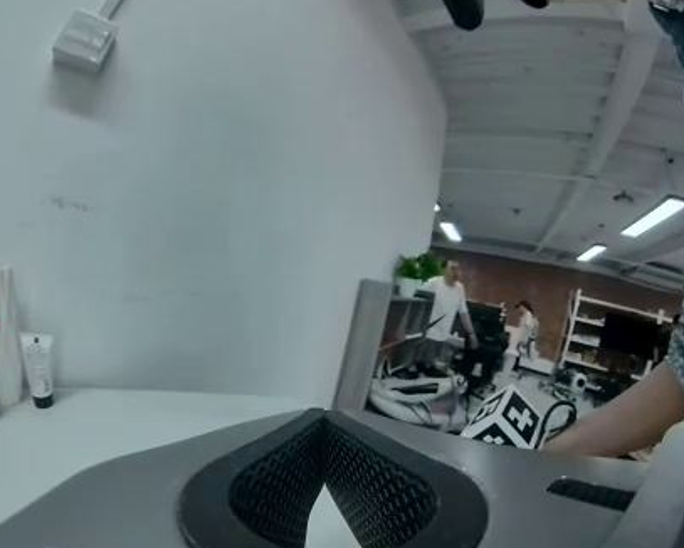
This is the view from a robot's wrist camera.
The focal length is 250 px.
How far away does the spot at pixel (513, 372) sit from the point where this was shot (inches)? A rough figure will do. Close to 153 inches.
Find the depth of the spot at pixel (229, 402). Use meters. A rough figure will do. It's roughly 0.43 meters from the lens.
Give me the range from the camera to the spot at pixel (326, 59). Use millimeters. It's about 697 millimeters away.
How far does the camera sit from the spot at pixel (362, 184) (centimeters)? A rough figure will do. Close to 98 centimeters.
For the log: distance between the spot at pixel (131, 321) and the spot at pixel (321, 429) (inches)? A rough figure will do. About 19 inches.
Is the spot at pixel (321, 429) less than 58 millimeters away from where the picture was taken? No.
